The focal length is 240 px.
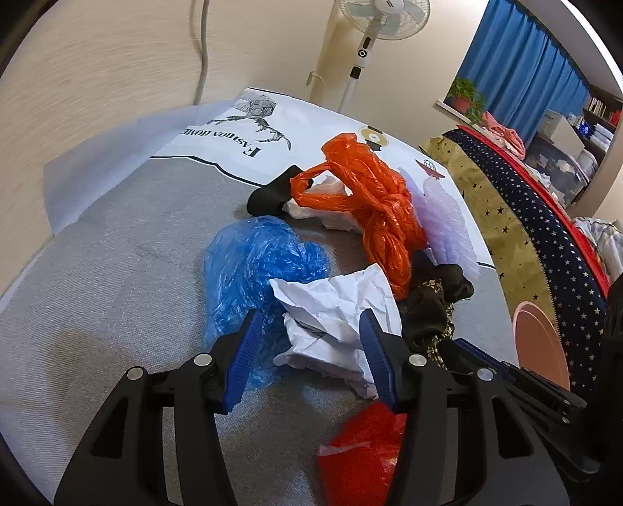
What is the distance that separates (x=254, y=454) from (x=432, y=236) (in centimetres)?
18.9

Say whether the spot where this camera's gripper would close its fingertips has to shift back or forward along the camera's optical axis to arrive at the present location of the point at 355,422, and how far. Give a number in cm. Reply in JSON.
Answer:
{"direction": "back", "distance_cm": 2.6}

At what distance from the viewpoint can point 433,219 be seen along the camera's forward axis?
0.17 meters

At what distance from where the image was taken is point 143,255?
5.63 inches

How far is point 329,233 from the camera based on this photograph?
214 mm

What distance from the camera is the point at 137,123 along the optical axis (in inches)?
7.15

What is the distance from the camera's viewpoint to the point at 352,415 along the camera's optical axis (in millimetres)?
116

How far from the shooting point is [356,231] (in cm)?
22.3

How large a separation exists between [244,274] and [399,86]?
1524 mm

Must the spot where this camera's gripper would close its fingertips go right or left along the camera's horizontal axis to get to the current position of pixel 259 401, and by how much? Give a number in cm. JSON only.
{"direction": "left", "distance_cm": 2.8}

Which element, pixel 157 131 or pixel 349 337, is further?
pixel 157 131

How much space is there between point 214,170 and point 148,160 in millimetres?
90

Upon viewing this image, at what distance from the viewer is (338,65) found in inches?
42.87

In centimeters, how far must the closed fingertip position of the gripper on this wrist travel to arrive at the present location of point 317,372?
3.6

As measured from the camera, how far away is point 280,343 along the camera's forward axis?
0.412 feet

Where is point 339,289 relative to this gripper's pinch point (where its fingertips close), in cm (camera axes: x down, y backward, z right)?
(-1.4, -0.6, 1.6)

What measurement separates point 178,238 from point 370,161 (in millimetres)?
159

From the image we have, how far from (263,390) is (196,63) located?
0.37m

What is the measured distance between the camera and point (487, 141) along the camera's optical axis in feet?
2.19

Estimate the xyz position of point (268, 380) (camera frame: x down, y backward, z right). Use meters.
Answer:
(0.070, -0.118, -0.023)

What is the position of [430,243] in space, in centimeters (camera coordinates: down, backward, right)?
(-0.9, -17.4, 9.5)

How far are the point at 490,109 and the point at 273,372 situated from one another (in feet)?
8.30

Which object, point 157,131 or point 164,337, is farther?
point 157,131

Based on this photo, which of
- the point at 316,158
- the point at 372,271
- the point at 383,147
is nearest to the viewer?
the point at 372,271

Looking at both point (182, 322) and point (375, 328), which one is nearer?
point (375, 328)

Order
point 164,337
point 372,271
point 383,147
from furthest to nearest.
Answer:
point 383,147
point 372,271
point 164,337

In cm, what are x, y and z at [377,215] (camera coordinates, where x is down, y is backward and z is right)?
(-2.9, -17.5, 5.0)
